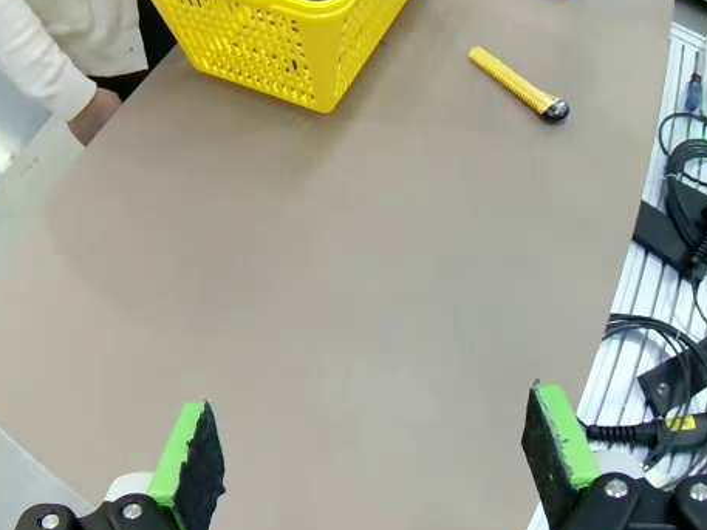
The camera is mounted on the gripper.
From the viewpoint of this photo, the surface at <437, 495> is 17.6 inches away.
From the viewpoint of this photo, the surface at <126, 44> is 28.5 inches away.
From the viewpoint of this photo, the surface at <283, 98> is 23.7 inches away.
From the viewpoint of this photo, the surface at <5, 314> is 20.3 inches away.
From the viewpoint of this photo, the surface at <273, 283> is 20.8 inches away.
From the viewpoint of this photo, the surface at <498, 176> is 22.6 inches away.
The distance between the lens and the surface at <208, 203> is 22.2 inches.
